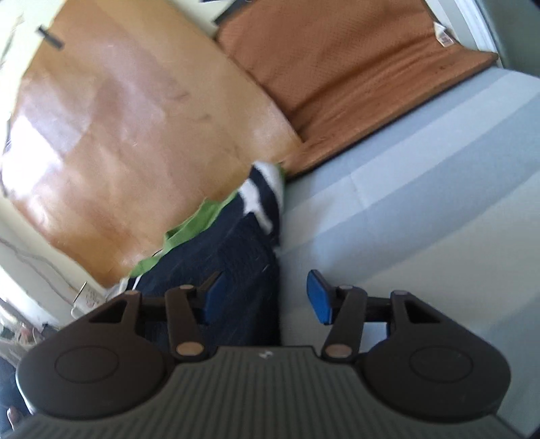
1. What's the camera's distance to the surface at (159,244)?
24.7 in
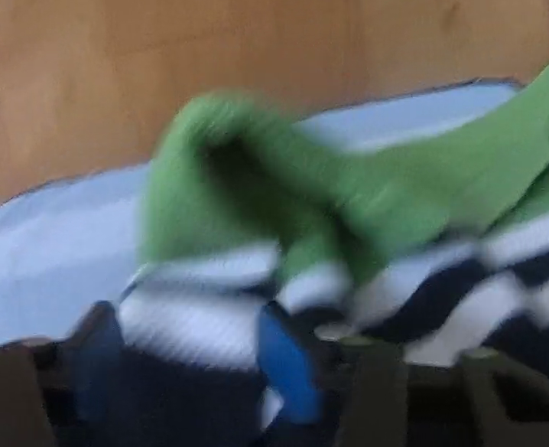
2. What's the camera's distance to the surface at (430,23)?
15.9 in
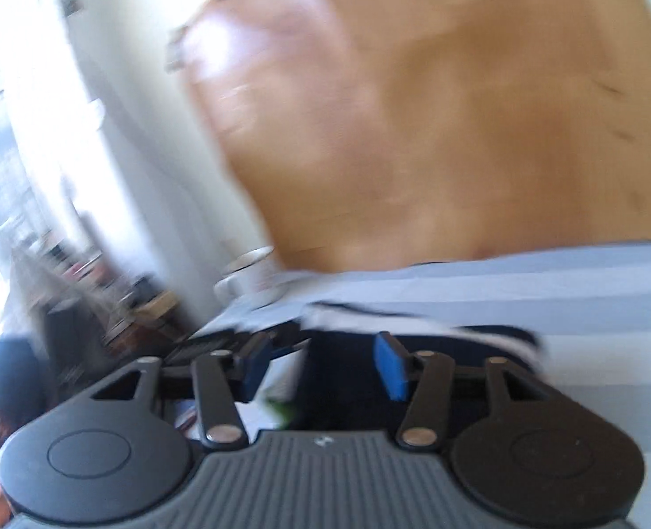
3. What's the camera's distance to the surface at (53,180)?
32.7 in
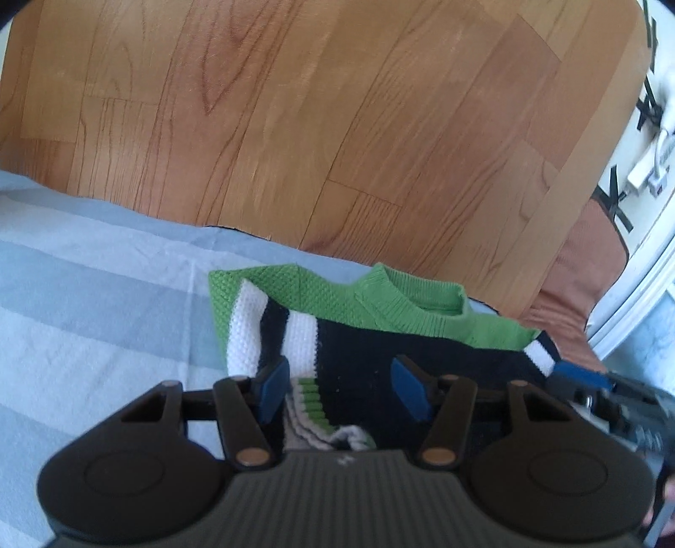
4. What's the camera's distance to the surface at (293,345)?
7.5 in
